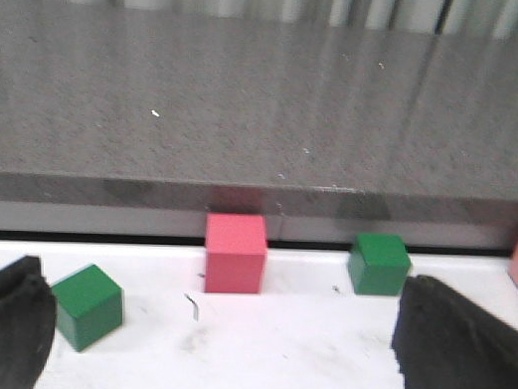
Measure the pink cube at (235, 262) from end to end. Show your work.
Physical size: about 8.0 cm
Edges: (235, 293), (237, 215)
Apparent size = sqrt((237 - 235)^2 + (293 - 215)^2) = 78 px
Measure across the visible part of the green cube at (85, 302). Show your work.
Physical size: about 6.2 cm
Edges: (69, 276), (105, 334)
Apparent size = sqrt((105 - 69)^2 + (334 - 276)^2) = 68 px
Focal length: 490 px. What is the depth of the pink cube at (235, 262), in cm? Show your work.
Distance from the camera = focal length * physical size / apparent size = 490 * 8.0 / 78 = 50.3 cm
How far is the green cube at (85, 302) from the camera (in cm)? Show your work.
Distance from the camera = focal length * physical size / apparent size = 490 * 6.2 / 68 = 44.7 cm
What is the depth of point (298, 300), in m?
0.508
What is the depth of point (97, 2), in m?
1.024
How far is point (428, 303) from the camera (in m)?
0.090
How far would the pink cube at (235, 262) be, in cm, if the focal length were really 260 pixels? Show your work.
Distance from the camera = focal length * physical size / apparent size = 260 * 8.0 / 78 = 26.7 cm
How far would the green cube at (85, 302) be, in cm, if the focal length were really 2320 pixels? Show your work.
Distance from the camera = focal length * physical size / apparent size = 2320 * 6.2 / 68 = 211.5 cm
